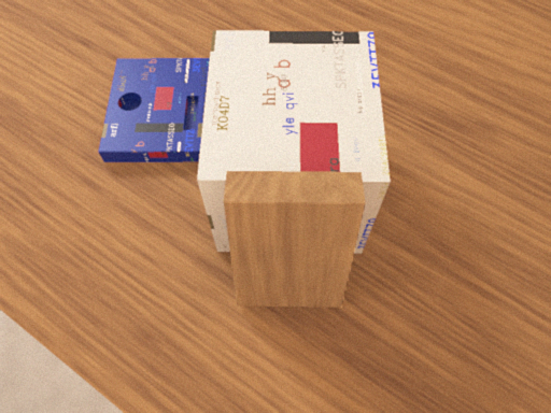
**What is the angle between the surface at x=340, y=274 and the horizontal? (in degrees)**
79°

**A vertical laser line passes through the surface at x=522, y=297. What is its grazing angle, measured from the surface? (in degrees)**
90°

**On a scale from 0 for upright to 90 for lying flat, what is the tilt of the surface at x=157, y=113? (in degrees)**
90°

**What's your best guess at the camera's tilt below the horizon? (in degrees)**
62°

